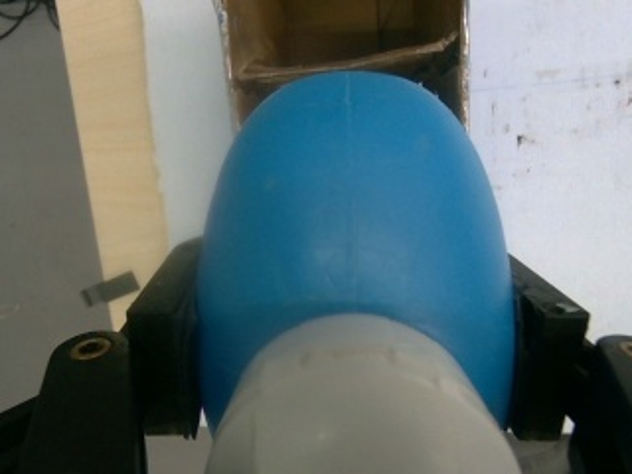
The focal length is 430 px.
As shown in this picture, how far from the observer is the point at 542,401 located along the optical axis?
7.9 cm

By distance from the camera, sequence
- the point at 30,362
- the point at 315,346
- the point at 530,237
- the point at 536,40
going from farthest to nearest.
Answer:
1. the point at 30,362
2. the point at 530,237
3. the point at 536,40
4. the point at 315,346

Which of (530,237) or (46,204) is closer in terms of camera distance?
(530,237)

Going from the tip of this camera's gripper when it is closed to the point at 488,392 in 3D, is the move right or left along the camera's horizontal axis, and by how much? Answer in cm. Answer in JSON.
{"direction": "right", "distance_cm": 2.7}

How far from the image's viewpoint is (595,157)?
1.119ft

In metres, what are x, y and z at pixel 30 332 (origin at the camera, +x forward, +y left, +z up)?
(1.186, 0.826, -0.278)

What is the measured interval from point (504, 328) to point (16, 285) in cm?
140.1

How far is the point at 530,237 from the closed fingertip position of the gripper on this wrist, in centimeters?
29.8

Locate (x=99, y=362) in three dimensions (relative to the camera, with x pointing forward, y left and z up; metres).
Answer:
(0.064, 0.033, -0.019)

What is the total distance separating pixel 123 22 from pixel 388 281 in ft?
1.305

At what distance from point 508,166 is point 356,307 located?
0.323 meters

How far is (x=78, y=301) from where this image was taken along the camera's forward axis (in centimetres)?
114.9

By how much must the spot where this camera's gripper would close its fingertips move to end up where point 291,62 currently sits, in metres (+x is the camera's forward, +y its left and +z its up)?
(0.223, 0.023, 0.145)

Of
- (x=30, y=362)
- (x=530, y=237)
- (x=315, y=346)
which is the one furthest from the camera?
(x=30, y=362)

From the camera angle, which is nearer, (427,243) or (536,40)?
(427,243)

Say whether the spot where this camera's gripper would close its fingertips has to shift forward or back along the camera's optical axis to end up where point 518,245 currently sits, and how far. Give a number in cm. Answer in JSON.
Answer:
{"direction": "forward", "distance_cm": 24.7}

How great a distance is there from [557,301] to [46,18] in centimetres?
129.2

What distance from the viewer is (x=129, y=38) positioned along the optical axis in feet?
1.203

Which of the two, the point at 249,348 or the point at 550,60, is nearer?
the point at 249,348

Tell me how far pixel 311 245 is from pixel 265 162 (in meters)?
0.018

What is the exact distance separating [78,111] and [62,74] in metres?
0.813

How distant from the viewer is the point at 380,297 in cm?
6.9

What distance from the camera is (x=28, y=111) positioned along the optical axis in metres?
1.058

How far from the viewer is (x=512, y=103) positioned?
33.9 cm

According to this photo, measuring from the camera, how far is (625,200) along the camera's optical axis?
1.134ft

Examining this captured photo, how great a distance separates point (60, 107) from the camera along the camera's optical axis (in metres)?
1.047

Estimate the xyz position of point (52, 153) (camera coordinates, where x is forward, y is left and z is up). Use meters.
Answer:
(1.072, 0.687, 0.219)
